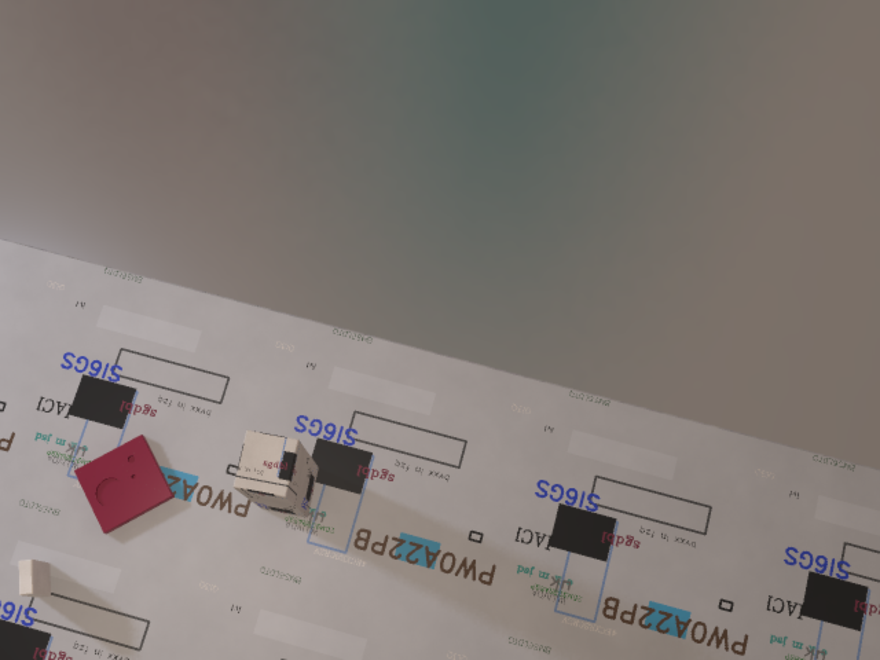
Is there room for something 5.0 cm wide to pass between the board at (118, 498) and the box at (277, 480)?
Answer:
yes
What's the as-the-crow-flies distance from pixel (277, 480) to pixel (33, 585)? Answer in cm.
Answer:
27.6 cm
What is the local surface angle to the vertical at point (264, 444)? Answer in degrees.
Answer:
90°
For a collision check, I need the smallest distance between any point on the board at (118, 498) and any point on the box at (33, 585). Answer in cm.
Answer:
5.9 cm
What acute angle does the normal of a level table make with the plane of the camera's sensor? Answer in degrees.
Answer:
75°
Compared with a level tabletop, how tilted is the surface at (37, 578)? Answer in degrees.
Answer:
88°
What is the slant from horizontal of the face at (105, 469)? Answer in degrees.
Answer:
0°
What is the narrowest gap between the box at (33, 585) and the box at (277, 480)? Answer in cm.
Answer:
21.0 cm
